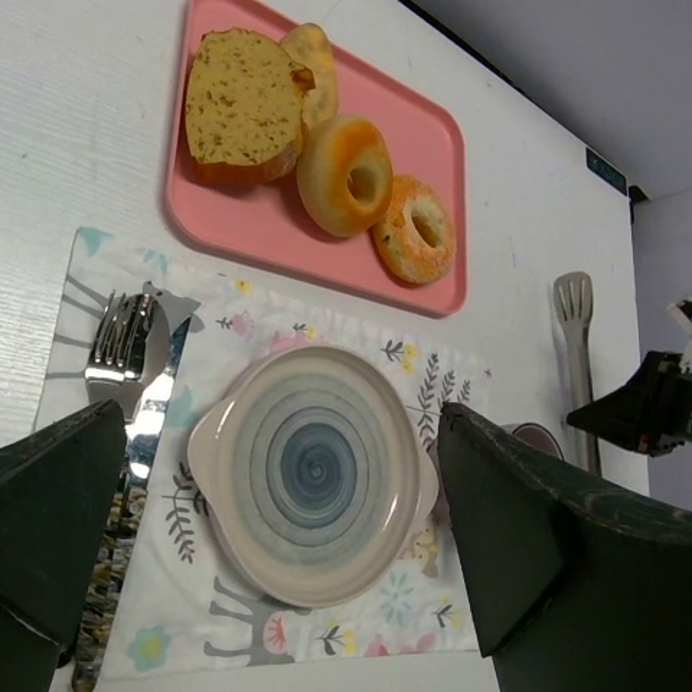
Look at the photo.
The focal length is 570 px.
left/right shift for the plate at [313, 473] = right 1.5cm
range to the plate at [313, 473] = 41.7cm
